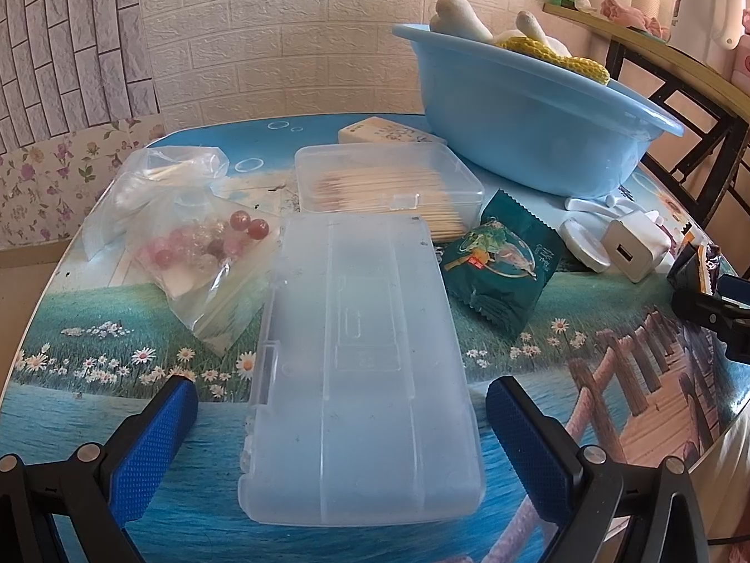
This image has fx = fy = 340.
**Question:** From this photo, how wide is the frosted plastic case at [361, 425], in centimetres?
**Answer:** 5.7 cm

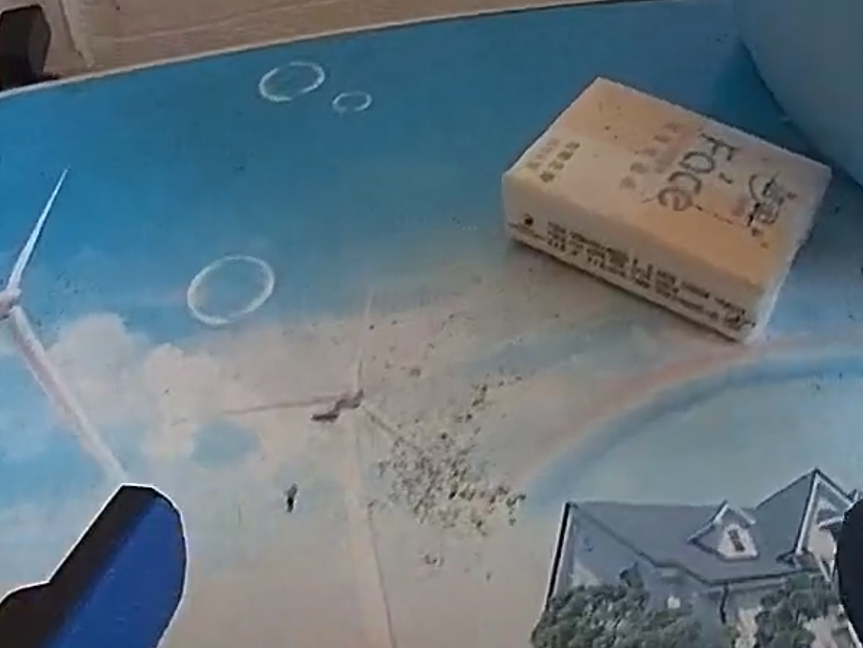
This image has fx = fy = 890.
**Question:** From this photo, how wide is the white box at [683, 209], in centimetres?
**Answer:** 6.1 cm

